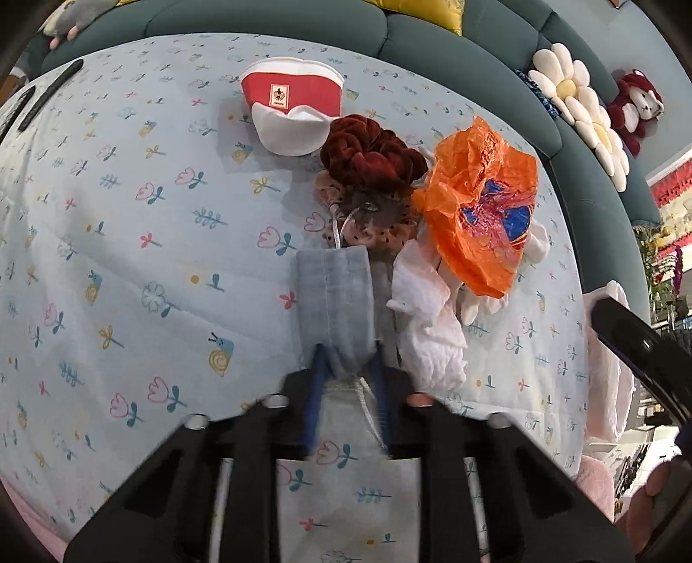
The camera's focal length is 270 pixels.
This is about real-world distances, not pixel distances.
[request] Please determine how far apart point column 386, row 237 and point column 280, row 90 are.
[reply] approximately 5.4 inches
[request] Please determine how far apart point column 190, row 332 and point column 350, row 104 are.
[reply] approximately 9.1 inches
[request] Please determine how far apart point column 541, row 211 and point column 337, row 241 are.
[reply] approximately 11.1 inches
[request] Report the depth value at point column 280, row 90.
[reply] approximately 6.2 inches
